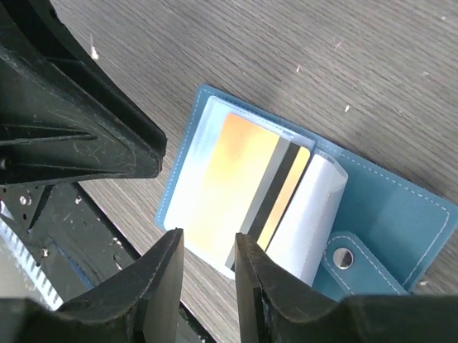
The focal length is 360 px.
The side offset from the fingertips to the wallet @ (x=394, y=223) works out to 8.4 cm to the right.
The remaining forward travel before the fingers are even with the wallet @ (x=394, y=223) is 1.1 cm.
